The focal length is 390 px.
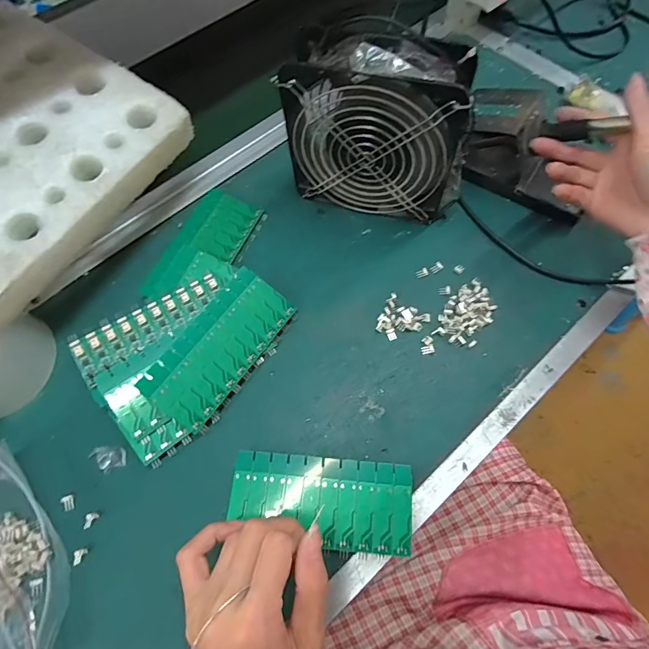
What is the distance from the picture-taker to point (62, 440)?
343 millimetres

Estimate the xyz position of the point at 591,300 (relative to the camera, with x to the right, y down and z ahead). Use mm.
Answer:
(250, -22, 362)

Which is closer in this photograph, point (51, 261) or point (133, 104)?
point (51, 261)

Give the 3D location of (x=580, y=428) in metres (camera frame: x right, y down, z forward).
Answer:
(0.679, 0.275, 1.023)

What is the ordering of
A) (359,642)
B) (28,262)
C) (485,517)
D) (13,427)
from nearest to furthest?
(28,262) < (13,427) < (359,642) < (485,517)

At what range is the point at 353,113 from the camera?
317 millimetres

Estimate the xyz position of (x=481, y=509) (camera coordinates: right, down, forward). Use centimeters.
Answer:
(17.7, 20.8, 43.8)

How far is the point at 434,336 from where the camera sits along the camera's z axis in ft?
1.171

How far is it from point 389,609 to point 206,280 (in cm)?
38.2

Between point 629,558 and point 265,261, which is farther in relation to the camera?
point 629,558

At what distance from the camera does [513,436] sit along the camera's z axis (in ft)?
3.475

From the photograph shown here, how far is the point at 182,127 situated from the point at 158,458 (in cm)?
29.7

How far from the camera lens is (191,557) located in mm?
240

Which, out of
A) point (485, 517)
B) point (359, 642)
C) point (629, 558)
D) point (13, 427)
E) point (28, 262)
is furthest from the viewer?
point (629, 558)

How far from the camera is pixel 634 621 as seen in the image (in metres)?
0.387

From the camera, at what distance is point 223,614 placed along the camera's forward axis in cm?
20.4

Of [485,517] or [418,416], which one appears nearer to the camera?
[418,416]

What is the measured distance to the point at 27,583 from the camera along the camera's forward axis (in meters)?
0.298

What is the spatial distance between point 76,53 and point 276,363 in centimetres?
34.8

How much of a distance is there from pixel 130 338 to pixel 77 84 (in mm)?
241

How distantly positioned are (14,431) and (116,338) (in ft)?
0.401

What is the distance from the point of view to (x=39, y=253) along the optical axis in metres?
0.311

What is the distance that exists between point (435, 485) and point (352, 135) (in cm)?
29.6
